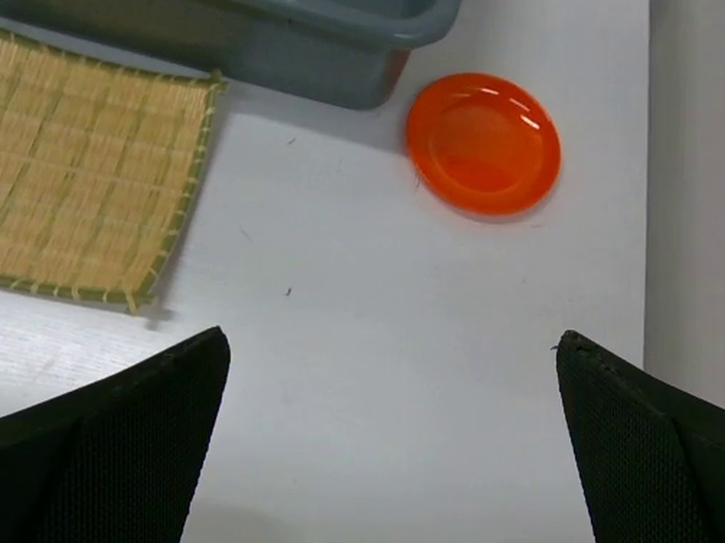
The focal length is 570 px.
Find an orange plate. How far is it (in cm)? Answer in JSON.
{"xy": [482, 140], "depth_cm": 53.7}
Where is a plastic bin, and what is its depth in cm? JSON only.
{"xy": [316, 12], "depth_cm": 38.1}
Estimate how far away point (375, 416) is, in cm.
44.1
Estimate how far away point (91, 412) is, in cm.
8.8
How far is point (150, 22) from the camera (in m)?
0.45
